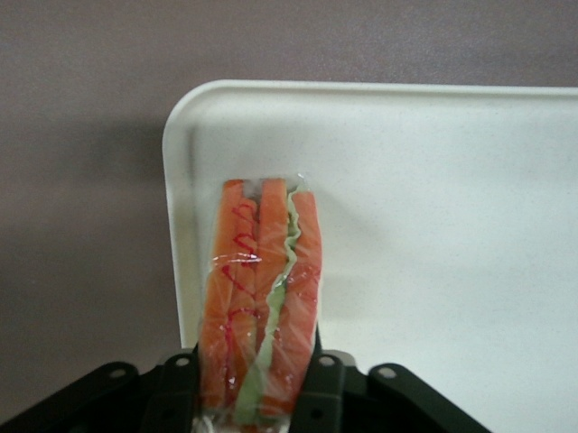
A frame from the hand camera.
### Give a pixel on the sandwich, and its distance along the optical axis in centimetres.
(262, 298), 13.1 centimeters

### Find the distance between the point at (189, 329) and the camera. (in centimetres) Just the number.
21.1

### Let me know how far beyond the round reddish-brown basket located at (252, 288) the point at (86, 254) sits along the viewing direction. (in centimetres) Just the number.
Not visible

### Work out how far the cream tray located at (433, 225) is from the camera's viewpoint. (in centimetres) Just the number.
19.3

